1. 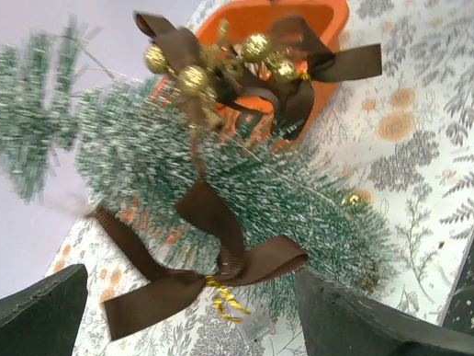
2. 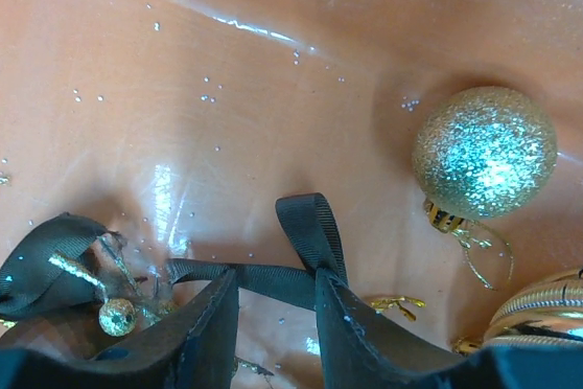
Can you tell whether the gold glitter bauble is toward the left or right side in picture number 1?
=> left
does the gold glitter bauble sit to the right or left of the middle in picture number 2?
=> right
